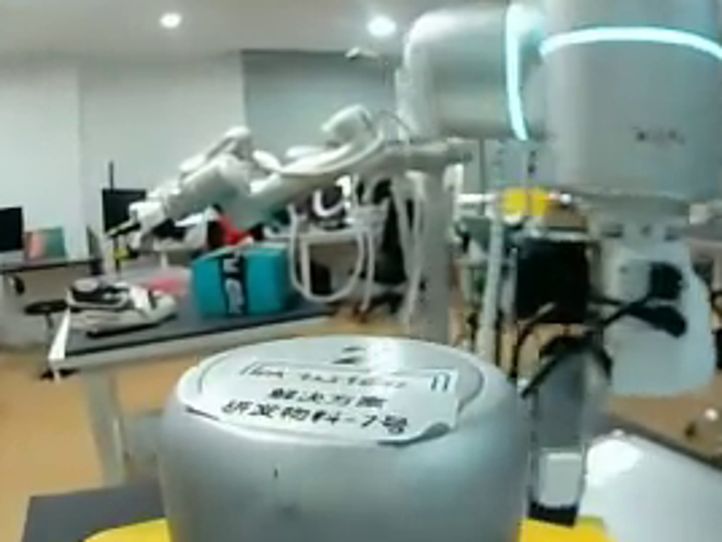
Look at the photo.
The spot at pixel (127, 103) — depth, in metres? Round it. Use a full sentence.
In camera coordinates, the spot at pixel (127, 103) has a depth of 4.47 m.

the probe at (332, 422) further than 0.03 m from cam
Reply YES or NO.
YES

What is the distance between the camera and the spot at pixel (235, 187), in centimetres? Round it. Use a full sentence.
The spot at pixel (235, 187) sits 148 cm from the camera.

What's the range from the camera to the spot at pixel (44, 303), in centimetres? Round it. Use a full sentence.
Seen from the camera, the spot at pixel (44, 303) lies at a depth of 369 cm.

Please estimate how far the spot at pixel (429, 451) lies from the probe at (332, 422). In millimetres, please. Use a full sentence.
Measured point to point, the spot at pixel (429, 451) and the probe at (332, 422) are 12 mm apart.

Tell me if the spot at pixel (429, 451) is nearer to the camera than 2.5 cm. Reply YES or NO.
NO

